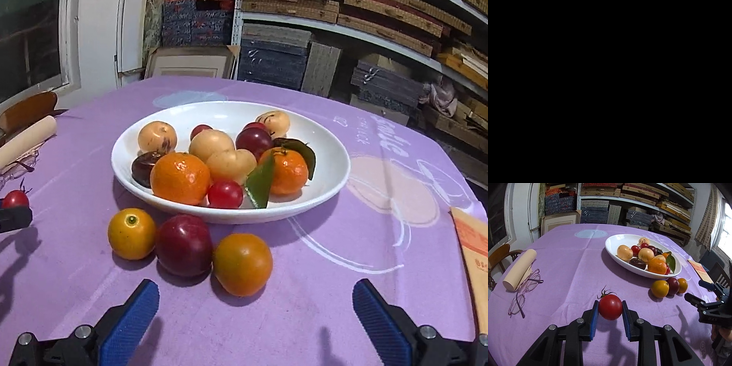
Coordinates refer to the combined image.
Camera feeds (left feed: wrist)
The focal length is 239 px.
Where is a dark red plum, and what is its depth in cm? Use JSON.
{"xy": [184, 245], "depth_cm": 13.8}
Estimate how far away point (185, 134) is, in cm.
29.8
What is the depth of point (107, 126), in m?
0.339
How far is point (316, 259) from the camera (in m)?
0.181
